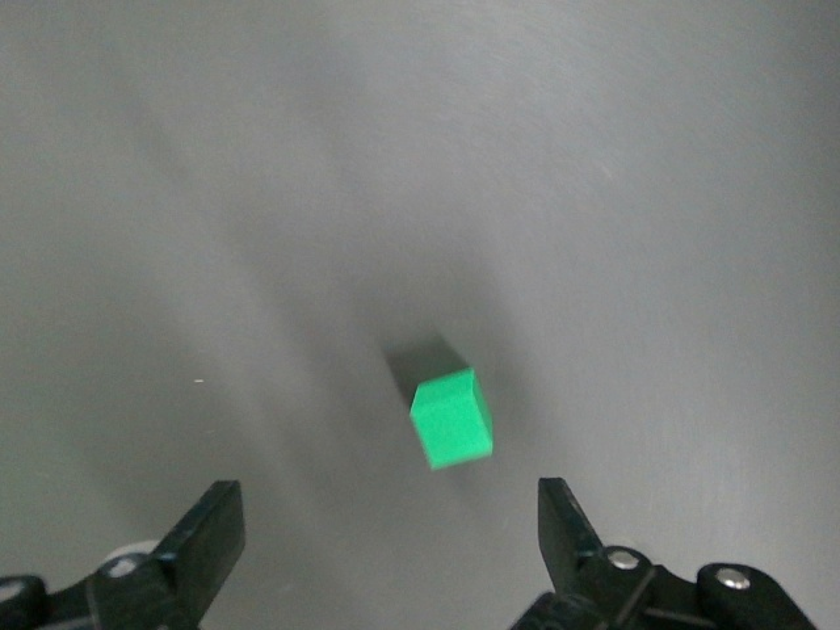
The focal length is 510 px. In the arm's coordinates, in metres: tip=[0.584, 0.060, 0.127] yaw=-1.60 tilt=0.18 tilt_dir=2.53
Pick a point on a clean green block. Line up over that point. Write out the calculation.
Clean green block: pixel (450, 414)
Spot straight below the gripper: (429, 372)
Gap right in the image ~ 0.013 m
Gap up in the image ~ -0.010 m
Image right, in the arm's axes = (cos(yaw), sin(yaw)) = (cos(-1.60), sin(-1.60)) = (-0.029, -1.000)
Image up, in the arm's axes = (-sin(yaw), cos(yaw)) = (1.000, -0.029)
Move = gap right * image right + gap up * image up = 0.013 * (-0.029, -1.000) + (-0.010) * (1.000, -0.029) = (-0.010, -0.013) m
Target = tip + move = (0.584, 0.060) + (-0.010, -0.013) = (0.574, 0.047) m
Length of the move = sqrt((-0.010)**2 + (-0.013)**2) = 0.016 m
Already lined up (within 0.02 m)? 0.016 < 0.02, so yes
